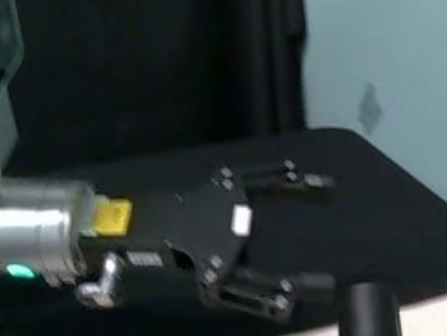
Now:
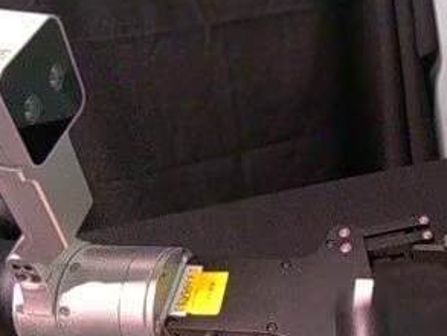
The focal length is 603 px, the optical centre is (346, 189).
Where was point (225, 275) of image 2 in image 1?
[128, 203]
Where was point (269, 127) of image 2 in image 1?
[143, 93]
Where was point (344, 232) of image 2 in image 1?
[225, 172]
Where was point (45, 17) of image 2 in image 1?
out of view
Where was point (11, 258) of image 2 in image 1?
out of view
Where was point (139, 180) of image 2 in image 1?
hidden
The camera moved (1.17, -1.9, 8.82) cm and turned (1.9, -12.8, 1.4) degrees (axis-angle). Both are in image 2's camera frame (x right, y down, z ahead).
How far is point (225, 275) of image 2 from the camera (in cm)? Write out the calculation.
Same point in image 1: (128, 203)
Lens distortion: small
Corrected for the turn = (128, 203) rotated by (-1.9, 12.8, -1.4) degrees = (272, 225)
Parallax in y = 225 - 275 = -50 px
Pixels from centre = 225 - 189 = 36 px
Depth = (focal length * move down - pixels from centre * move ahead) / parallax = (603 * (-1.9) - 36 * 8.82) / (-50) = (-1145.7 - 317.52) / (-50) = -1463.22 / (-50) = 29.3 cm
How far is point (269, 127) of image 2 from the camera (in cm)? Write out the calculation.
Same point in image 1: (143, 93)
Lens distortion: small
Corrected for the turn = (143, 93) rotated by (-1.9, 12.8, -1.4) degrees = (283, 121)
Parallax in x = 283 - 269 = 14 px
Pixels from centre = 283 - 346 = -63 px
Depth = (focal length * move right - pixels from centre * move ahead) / parallax = (603 * 1.17 - (-63) * 8.82) / 14 = (705.51 - (-555.66)) / 14 = 1261.17 / 14 = 90.1 cm
